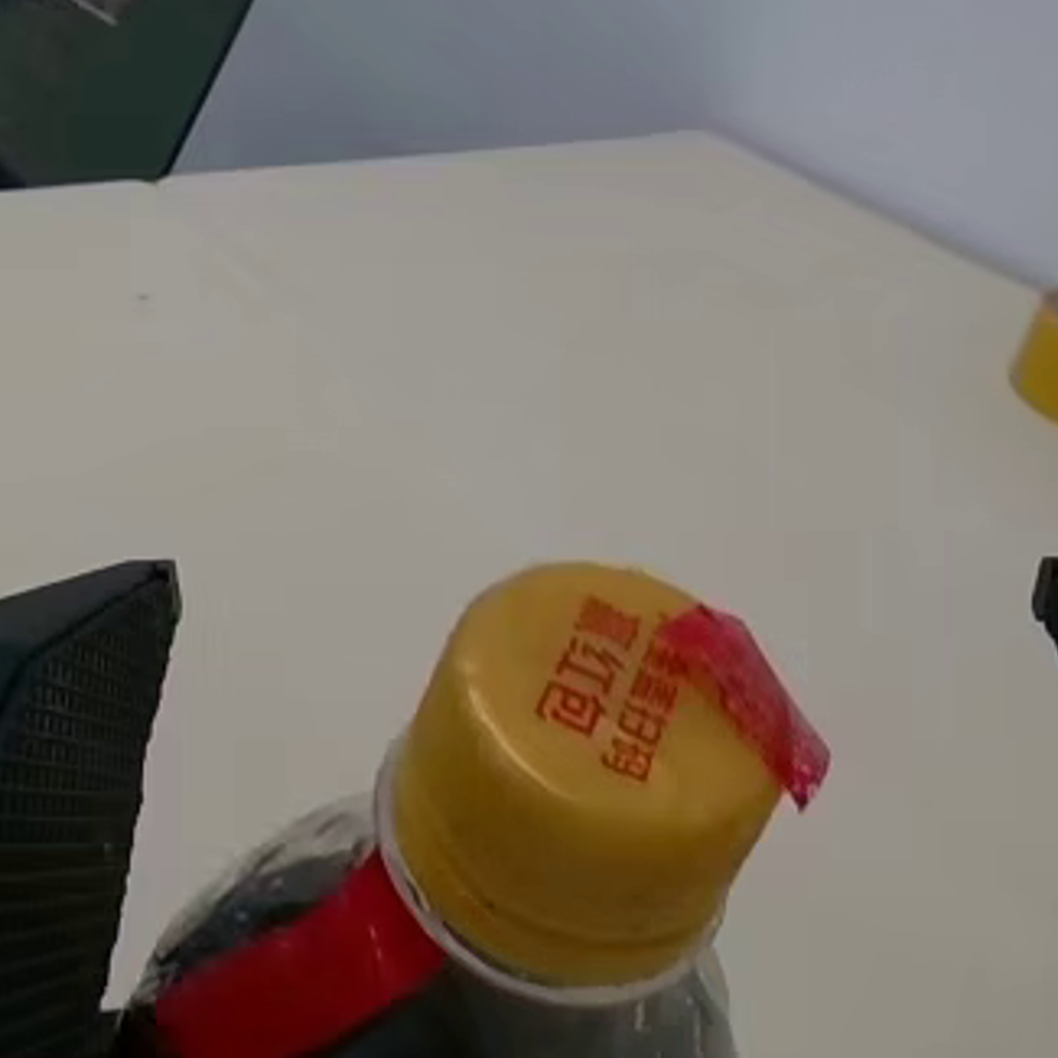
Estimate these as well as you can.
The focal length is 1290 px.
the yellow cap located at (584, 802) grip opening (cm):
2.3
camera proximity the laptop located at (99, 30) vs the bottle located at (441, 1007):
bottle
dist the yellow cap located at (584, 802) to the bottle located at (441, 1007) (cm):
2.1
